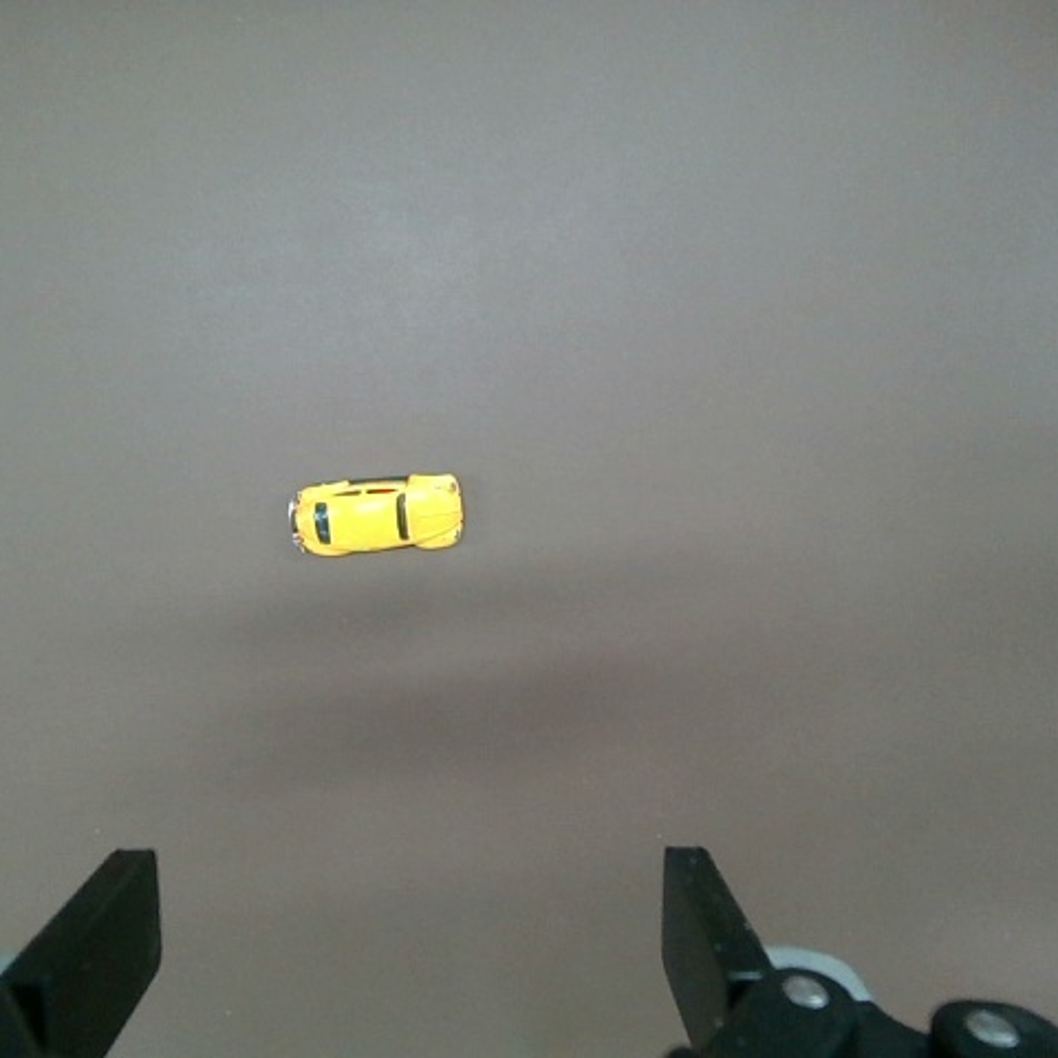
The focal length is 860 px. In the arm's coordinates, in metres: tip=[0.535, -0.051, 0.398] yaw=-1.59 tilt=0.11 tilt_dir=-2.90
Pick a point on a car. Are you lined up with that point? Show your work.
Car: pixel (355, 516)
Spot straight below the gripper: (433, 521)
Offset right in the picture ~ -0.048 m
Offset up in the picture ~ 0.004 m
Picture right, in the arm's axes = (cos(yaw), sin(yaw)) = (cos(-1.59), sin(-1.59)) = (-0.019, -1.000)
Picture up, in the arm's axes = (-sin(yaw), cos(yaw)) = (1.000, -0.019)
Move = offset right * picture right + offset up * picture up = -0.048 * (-0.019, -1.000) + 0.004 * (1.000, -0.019) = (0.005, 0.048) m
Target = tip + move = (0.535, -0.051) + (0.005, 0.048) = (0.540, -0.003) m
Length of the move = sqrt(0.005**2 + 0.048**2) = 0.048 m
Lined up (within 0.02 m)? 0.048 >= 0.02, so no
